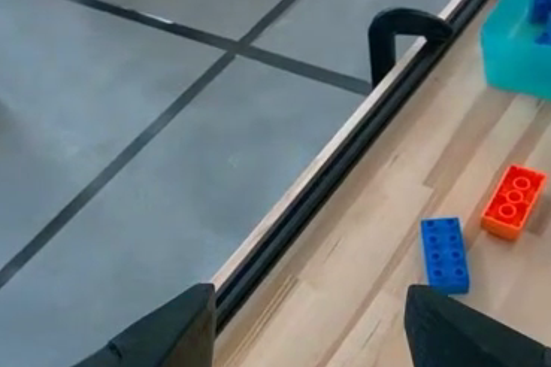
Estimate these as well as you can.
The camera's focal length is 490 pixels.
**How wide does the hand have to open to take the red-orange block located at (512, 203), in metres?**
~0.029 metres

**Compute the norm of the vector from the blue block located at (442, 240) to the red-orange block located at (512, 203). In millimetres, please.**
~67 millimetres

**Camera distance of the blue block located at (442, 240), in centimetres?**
~40.0 centimetres

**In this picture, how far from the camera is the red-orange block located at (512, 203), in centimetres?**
~40.1 centimetres

